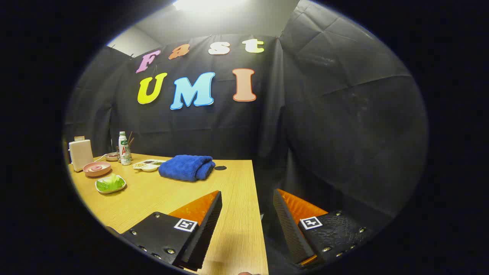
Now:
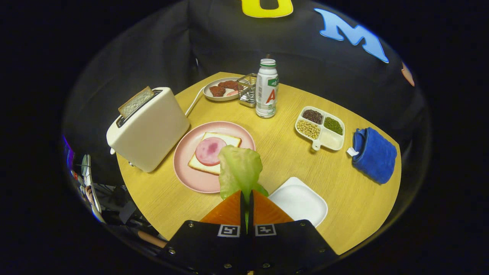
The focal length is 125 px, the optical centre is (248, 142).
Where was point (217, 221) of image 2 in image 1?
on the gripper
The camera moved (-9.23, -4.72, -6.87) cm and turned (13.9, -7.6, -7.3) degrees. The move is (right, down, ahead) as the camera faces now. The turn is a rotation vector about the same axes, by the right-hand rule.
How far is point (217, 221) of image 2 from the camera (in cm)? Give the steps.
Same point in image 1: it moves with the camera, so can't triangulate
Estimated depth ~ 7.4 cm
